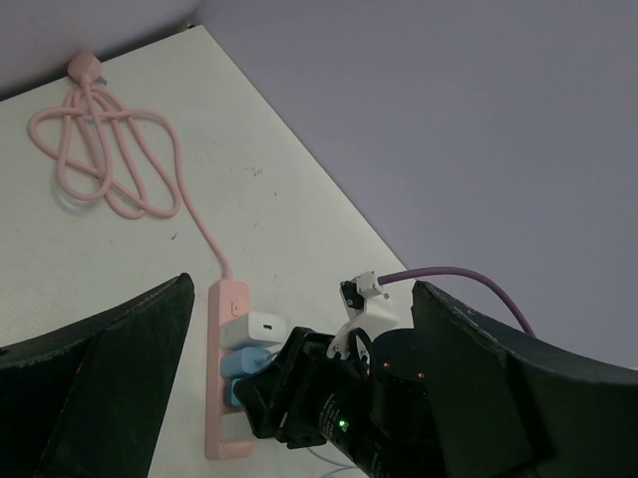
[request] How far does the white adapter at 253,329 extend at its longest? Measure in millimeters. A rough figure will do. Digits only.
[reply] 75
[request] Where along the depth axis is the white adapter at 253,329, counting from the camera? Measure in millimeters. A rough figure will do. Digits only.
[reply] 419
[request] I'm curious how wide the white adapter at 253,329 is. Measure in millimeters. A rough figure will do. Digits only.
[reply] 36
